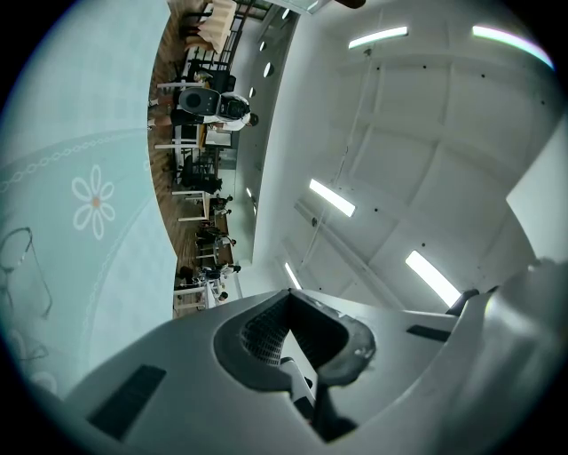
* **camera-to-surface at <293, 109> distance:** 2.8 m
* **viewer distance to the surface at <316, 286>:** 3.9 m
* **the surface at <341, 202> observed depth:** 2.1 m
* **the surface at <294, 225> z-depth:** 4.7 m
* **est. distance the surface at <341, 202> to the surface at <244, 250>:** 3.9 m
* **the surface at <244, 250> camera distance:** 4.8 m
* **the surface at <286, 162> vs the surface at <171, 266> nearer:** the surface at <171, 266>
